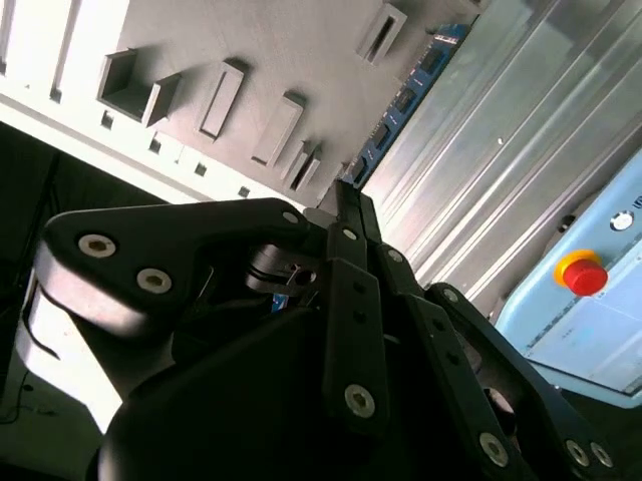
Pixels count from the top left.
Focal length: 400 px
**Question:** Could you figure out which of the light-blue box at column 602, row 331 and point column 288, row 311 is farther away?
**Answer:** The light-blue box at column 602, row 331.

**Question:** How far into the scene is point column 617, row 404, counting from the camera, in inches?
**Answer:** Approximately 16.9 inches.

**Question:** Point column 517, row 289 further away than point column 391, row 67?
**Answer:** Yep.

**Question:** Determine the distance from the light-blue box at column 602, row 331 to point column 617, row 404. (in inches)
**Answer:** Approximately 5.0 inches.

